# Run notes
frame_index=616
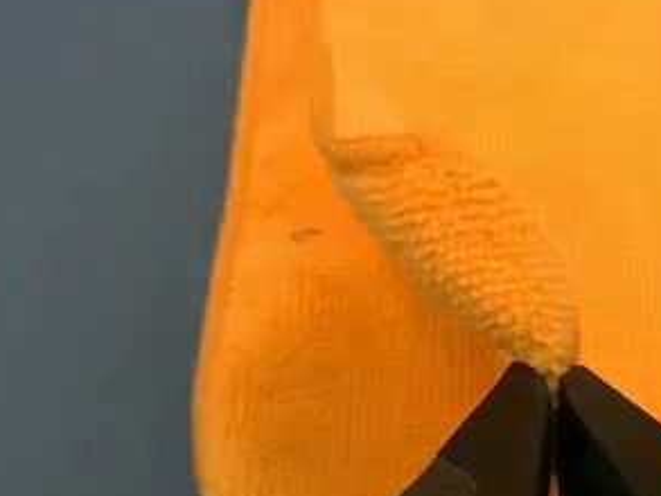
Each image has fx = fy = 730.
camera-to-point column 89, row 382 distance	15.9 centimetres
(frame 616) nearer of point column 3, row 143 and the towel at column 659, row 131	The towel at column 659, row 131
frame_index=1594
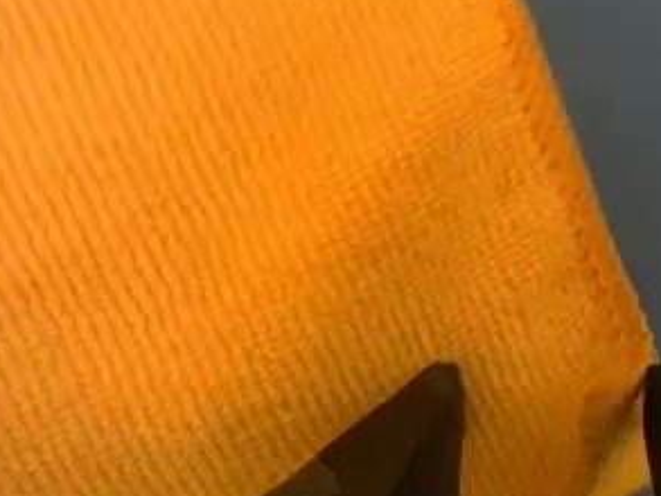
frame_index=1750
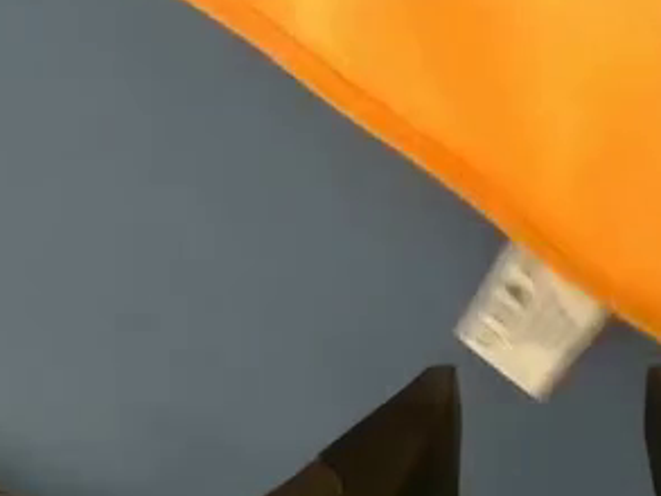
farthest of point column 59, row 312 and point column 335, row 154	Point column 59, row 312
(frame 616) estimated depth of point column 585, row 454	7.7 centimetres
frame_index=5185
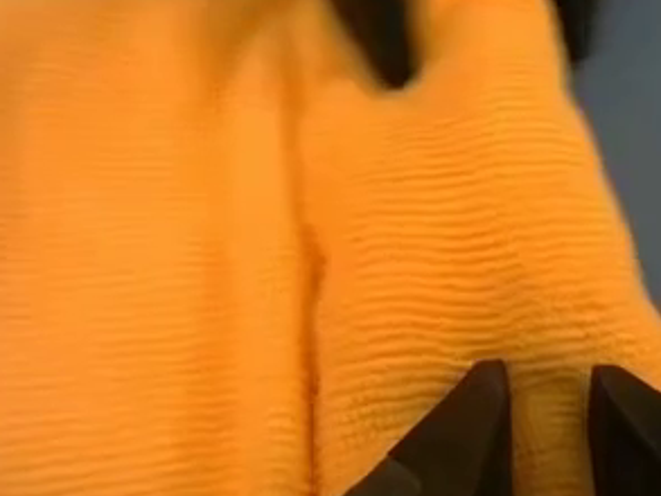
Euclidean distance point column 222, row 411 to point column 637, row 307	6.9 centimetres
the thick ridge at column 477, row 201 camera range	11.8 centimetres
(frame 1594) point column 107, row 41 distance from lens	11.1 centimetres
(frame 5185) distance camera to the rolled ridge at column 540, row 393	10.6 centimetres
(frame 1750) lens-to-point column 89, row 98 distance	19.2 centimetres
